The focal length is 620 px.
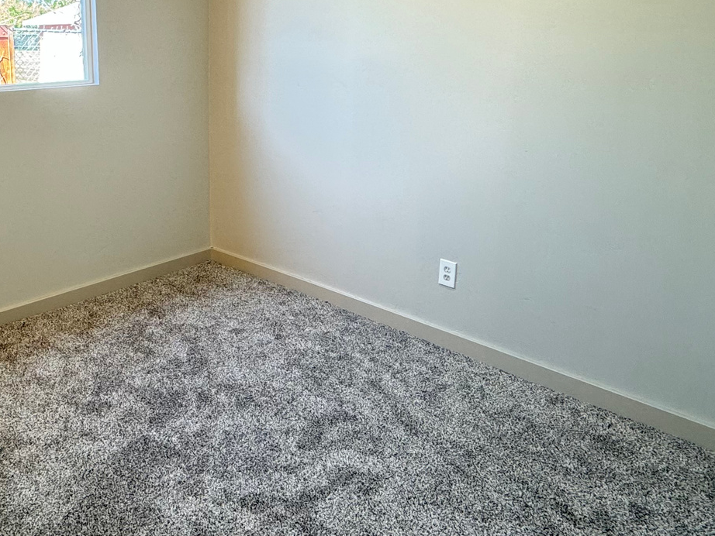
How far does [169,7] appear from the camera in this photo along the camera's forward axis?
3162 mm

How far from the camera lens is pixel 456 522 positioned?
6.90 ft

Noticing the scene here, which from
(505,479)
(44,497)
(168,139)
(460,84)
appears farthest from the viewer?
(168,139)

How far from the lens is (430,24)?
276cm

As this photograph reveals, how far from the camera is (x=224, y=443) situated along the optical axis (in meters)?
2.28

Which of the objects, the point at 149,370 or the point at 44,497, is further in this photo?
the point at 149,370

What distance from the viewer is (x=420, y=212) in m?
3.06

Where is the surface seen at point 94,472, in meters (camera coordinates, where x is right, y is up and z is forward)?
(-0.88, -0.67, 2.03)

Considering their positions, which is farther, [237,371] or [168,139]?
[168,139]

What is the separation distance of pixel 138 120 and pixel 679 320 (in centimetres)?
254

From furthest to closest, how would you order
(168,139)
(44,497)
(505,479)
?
(168,139) → (505,479) → (44,497)

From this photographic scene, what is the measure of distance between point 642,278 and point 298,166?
1.61 metres

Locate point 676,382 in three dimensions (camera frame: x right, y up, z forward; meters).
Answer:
(1.06, -0.36, 2.68)

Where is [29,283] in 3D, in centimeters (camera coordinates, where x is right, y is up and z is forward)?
(-169, -9, 294)

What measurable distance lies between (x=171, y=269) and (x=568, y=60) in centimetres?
238

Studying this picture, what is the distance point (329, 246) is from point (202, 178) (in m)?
0.95

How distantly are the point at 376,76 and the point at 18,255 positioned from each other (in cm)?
198

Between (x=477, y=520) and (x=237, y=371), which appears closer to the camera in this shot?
(x=477, y=520)

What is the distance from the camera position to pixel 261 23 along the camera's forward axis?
128 inches

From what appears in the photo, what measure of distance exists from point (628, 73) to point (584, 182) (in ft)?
1.38

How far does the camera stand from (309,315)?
3330 millimetres

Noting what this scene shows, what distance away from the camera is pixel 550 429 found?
104 inches

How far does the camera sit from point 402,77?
9.55ft
